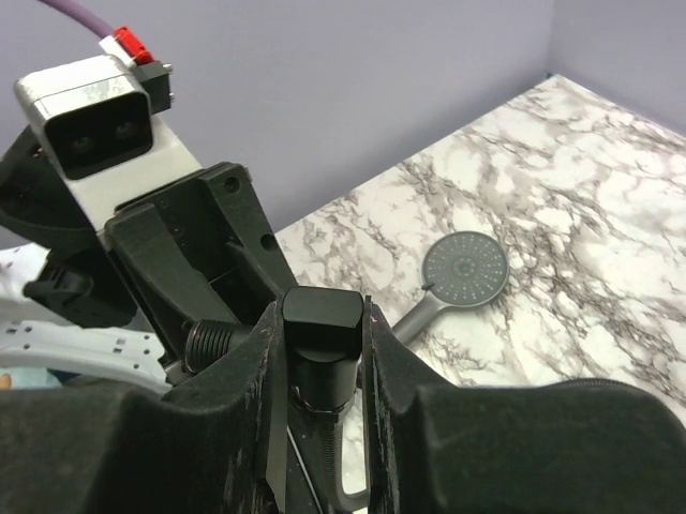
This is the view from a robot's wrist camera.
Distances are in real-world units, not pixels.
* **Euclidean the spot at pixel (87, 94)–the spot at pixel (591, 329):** 56.8 cm
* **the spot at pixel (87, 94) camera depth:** 15.9 cm
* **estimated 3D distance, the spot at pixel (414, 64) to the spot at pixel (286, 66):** 22.4 cm
